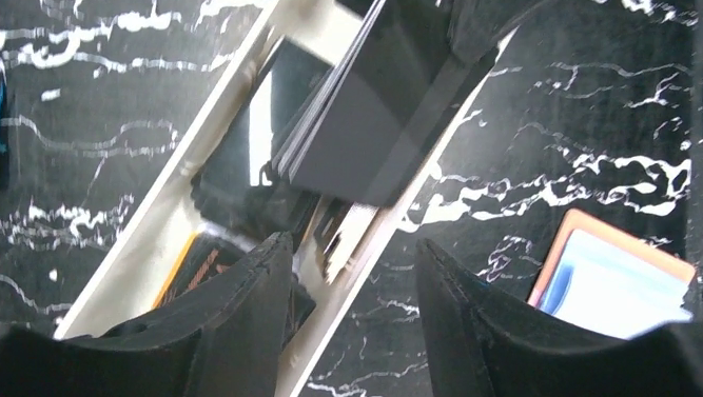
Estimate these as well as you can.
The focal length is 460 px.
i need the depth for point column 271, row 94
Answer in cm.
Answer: It's roughly 22.9cm from the lens.
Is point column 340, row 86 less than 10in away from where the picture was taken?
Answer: yep
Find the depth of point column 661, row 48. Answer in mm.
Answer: 306mm or so.
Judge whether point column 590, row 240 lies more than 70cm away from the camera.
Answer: nope
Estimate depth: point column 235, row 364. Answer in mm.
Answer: About 83mm from the camera.
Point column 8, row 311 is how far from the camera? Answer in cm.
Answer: About 26.0cm from the camera.
